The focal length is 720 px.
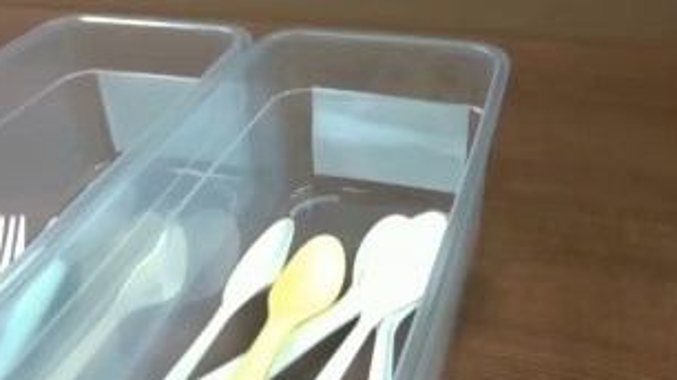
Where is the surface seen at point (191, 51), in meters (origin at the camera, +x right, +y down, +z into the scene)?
(-0.082, -0.078, 0.405)

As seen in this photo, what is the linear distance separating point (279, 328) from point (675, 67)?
386 mm

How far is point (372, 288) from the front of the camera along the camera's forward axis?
0.332 m

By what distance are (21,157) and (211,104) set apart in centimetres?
13.1

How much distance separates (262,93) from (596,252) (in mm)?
195

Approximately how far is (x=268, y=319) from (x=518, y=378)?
114 mm

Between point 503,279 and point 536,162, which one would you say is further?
point 536,162

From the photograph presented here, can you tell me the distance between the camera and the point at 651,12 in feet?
1.822

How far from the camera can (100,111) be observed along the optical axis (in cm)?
44.6

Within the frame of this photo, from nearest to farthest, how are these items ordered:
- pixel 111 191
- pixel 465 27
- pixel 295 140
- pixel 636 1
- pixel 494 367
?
pixel 111 191
pixel 494 367
pixel 295 140
pixel 636 1
pixel 465 27

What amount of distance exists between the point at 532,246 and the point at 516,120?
5.23 inches

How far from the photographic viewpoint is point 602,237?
0.379 m

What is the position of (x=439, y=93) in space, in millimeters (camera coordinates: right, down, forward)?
(53, -50, 373)

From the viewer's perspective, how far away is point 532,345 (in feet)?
1.060

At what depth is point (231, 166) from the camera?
375 millimetres

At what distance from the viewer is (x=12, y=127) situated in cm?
39.9

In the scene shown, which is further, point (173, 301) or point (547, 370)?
point (173, 301)

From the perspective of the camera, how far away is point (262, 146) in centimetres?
39.6

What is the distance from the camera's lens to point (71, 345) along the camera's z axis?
1.064 feet

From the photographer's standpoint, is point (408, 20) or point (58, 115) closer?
point (58, 115)

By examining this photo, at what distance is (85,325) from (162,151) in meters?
0.085

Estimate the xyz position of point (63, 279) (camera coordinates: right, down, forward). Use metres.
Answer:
(-0.108, 0.035, 0.287)

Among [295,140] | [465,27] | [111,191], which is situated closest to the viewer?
[111,191]
